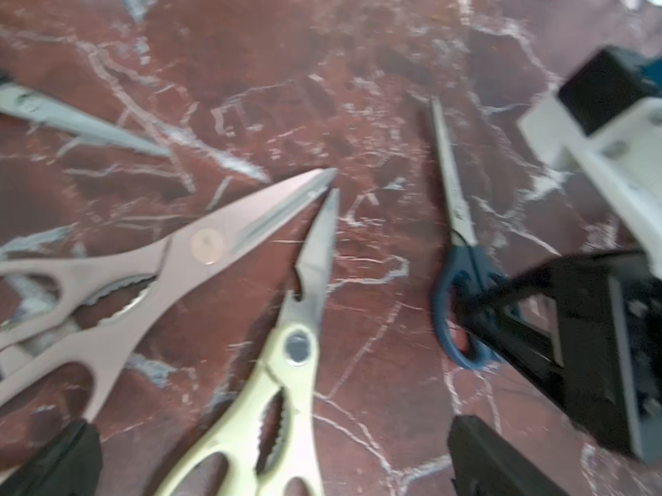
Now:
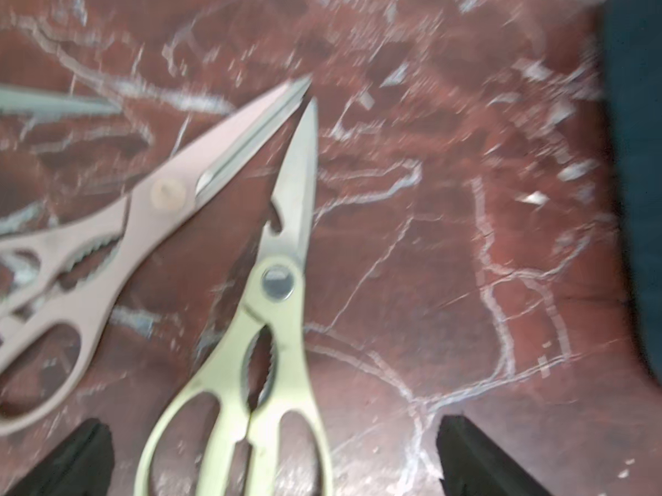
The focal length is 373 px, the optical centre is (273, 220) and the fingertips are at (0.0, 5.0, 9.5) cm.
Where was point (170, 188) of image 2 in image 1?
[211, 240]
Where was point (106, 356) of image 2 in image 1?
[114, 405]
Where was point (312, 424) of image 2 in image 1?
[313, 493]
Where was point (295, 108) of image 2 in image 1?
[321, 191]
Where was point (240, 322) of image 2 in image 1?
[260, 383]
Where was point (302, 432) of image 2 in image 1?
out of view
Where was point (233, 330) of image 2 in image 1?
[253, 390]
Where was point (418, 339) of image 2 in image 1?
[398, 414]
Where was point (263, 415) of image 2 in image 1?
[272, 481]
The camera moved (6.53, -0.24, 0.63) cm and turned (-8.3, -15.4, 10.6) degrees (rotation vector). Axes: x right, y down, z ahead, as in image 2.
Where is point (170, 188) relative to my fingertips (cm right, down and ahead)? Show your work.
Same point in image 1: (211, 240)
Lens distortion: small
Corrected for the turn = (211, 240) rotated by (8.3, 15.4, -10.6) degrees = (311, 188)
Disparity in x = 311 - 170 = 141 px
Pixels from centre = 311 - 273 = 38 px
Depth = (focal length × move right - pixels from centre × move ahead) / disparity = (373 × 6.53 - 38 × 0.63) / 141 = (2435.69 - 23.94) / 141 = 2411.75 / 141 = 17.1 cm
Right of the camera = (x - centre x) × depth / focal length = (170 - 273) × 17.1 / 373 = -4.7 cm
Down from the camera = (y - centre y) × depth / focal length = (188 - 220) × 17.1 / 373 = -1.5 cm
From the fingertips = (right, down, depth) - fingertips = (-4.7, -1.5, 17.1) - (0.0, 5.0, 9.5) = (-4.7, -6.5, 7.6) cm
Between the fingers? no
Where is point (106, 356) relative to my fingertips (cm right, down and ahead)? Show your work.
Same point in image 1: (114, 405)
Lens distortion: small
Corrected for the turn = (114, 405) rotated by (8.3, 15.4, -10.6) degrees = (255, 347)
Disparity in x = 255 - 106 = 149 px
Pixels from centre = 255 - 273 = -18 px
Depth = (focal length × move right - pixels from centre × move ahead) / disparity = (373 × 6.53 - (-18) × 0.63) / 149 = (2435.69 - (-11.34)) / 149 = 2447.03 / 149 = 16.4 cm
Right of the camera ≈ -7.3 cm
Down from the camera ≈ 5.6 cm
From the fingertips = (right, down, depth) - fingertips = (-7.3, 5.6, 16.4) - (0.0, 5.0, 9.5) = (-7.3, 0.6, 6.9) cm
Between the fingers? no
